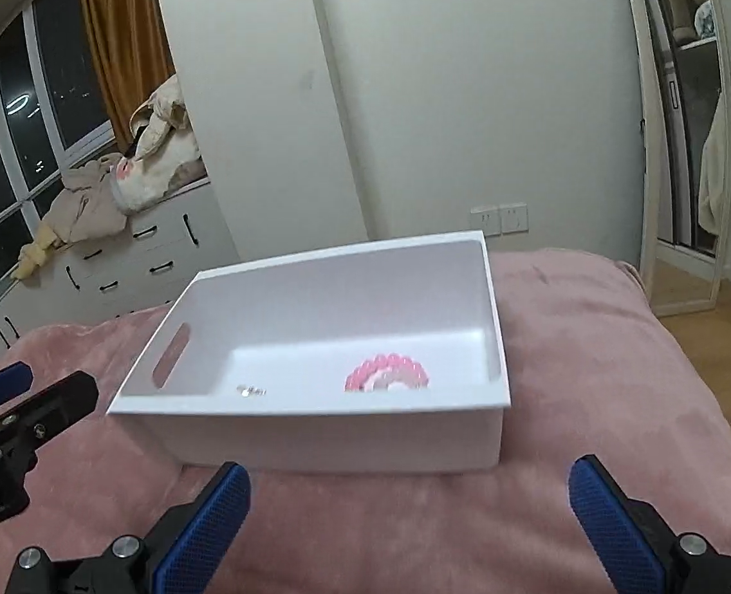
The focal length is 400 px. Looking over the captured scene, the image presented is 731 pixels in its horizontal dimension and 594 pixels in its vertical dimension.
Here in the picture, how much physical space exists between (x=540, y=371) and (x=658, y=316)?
1.148 metres

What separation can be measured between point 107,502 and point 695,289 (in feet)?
5.529

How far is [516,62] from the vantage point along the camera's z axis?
2.842ft

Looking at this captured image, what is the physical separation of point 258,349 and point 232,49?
78.5cm

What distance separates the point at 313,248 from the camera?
3.554ft

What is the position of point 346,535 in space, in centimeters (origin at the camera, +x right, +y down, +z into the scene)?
(-1.6, 15.4, 22.5)

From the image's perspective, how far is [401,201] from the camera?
1120 mm

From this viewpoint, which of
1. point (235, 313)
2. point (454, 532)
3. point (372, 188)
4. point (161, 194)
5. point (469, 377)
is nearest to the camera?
point (454, 532)

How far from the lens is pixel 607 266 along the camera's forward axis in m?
0.399

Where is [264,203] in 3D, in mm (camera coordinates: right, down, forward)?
(-271, -251, 1015)

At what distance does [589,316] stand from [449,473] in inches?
7.63

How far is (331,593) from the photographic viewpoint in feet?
0.638

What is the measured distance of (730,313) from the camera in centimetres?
96.6

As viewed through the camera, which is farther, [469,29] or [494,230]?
[494,230]

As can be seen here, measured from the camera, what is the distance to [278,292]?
0.373m

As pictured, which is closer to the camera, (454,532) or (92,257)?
(454,532)

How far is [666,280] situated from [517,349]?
1377 mm

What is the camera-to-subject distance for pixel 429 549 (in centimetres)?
20.4

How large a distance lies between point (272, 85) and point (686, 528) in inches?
40.76

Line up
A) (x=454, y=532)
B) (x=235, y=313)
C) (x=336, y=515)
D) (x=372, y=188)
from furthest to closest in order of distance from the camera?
(x=372, y=188) > (x=235, y=313) > (x=336, y=515) > (x=454, y=532)

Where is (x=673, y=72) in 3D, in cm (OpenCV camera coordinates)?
(129.4, -107.4, 114.3)

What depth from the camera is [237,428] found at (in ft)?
0.802

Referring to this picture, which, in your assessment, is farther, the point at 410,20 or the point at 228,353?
the point at 410,20
